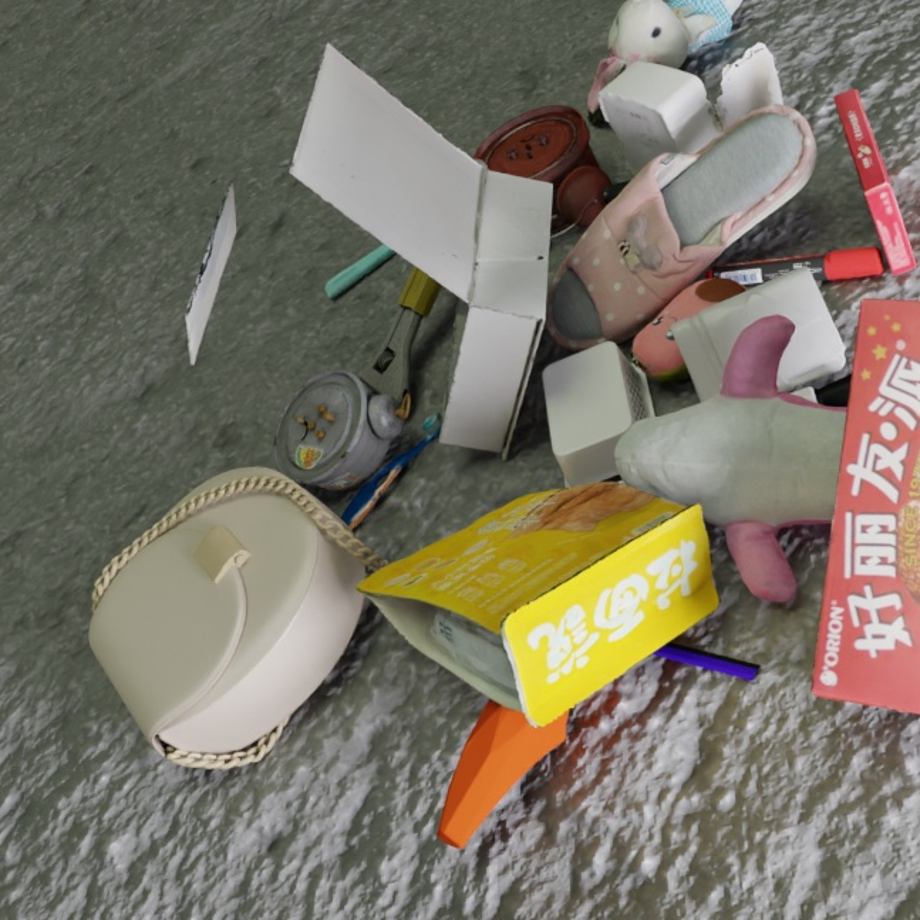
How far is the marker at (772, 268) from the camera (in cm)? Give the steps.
Edge pixels: (711, 277), (882, 256)
Real size across the line of sight ≈ 13.9 cm
Apparent size = sqrt((882 - 711)^2 + (277 - 256)^2) = 172 px
Focal length ≈ 1300 px
Depth = focal length * real size / apparent size = 1300 * 13.9 / 172 = 105.1 cm
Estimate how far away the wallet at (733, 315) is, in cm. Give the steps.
Edge pixels: (691, 379), (832, 317)
Real size across the line of sight ≈ 11.4 cm
Apparent size = sqrt((832 - 691)^2 + (379 - 317)^2) = 154 px
Depth = focal length * real size / apparent size = 1300 * 11.4 / 154 = 96.2 cm
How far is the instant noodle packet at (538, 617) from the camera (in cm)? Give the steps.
Edge pixels: (448, 670), (696, 505)
Real size across the line of sight ≈ 20.3 cm
Apparent size = sqrt((696 - 448)^2 + (670 - 505)^2) = 298 px
Depth = focal length * real size / apparent size = 1300 * 20.3 / 298 = 88.6 cm
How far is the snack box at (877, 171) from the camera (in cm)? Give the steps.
Edge pixels: (846, 91), (904, 273)
Real size across the line of sight ≈ 15.1 cm
Apparent size = sqrt((904 - 846)^2 + (273 - 91)^2) = 191 px
Depth = focal length * real size / apparent size = 1300 * 15.1 / 191 = 102.8 cm
